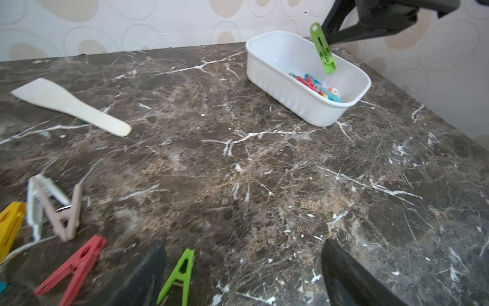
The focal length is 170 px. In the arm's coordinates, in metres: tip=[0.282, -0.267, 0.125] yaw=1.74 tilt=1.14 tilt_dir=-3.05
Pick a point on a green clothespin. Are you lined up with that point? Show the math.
Green clothespin: at (324, 51)
Spot straight below the gripper: (226, 272)
Gap right in the image ≈ 0.098 m
Gap up in the image ≈ 0.199 m
Image right, in the arm's axes = (cos(yaw), sin(yaw)) = (cos(1.74), sin(1.74)) = (-0.168, 0.986)
Image up, in the arm's axes = (-sin(yaw), cos(yaw)) = (-0.986, -0.168)
Move = gap right × image right + gap up × image up = 0.098 × (-0.168, 0.986) + 0.199 × (-0.986, -0.168) = (-0.213, 0.063) m
New position = tip + move = (0.282, -0.267) + (-0.213, 0.063) = (0.069, -0.204) m
Length of the move = √((-0.213)² + 0.063²) = 0.222 m
Lined up (within 0.02 m)? 0.222 ≥ 0.02, so no
